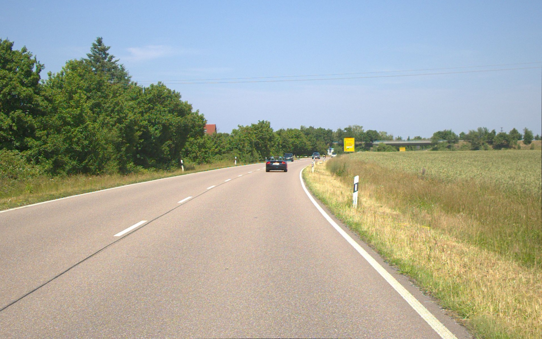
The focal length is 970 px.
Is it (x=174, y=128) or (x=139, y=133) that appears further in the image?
(x=174, y=128)

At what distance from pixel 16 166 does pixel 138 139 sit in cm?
2558

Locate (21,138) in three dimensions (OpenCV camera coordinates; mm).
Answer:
(-11919, -1305, 46570)

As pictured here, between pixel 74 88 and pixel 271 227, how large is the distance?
1566 inches

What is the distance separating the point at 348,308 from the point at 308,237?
26.0ft

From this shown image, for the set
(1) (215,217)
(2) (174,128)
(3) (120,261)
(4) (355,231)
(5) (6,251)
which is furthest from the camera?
(2) (174,128)

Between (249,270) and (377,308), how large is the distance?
320cm

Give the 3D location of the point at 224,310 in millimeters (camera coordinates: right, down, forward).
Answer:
(-436, 1386, 9390)

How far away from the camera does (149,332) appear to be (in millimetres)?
8226

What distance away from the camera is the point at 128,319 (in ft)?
28.8

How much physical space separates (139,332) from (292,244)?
8189 mm

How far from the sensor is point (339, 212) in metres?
24.4

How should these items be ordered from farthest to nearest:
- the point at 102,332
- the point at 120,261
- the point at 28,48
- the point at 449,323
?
1. the point at 28,48
2. the point at 120,261
3. the point at 449,323
4. the point at 102,332

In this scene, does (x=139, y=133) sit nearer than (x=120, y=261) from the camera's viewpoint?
No

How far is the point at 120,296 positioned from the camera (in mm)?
10249

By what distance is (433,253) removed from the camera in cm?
1387

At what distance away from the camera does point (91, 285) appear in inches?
434

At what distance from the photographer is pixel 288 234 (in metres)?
18.0

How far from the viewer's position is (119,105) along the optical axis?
6573 centimetres

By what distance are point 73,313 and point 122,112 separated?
57.4m

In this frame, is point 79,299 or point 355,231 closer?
point 79,299

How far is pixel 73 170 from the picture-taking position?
171ft

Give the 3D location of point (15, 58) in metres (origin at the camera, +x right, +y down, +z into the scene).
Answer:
(-12.53, -5.28, 47.72)
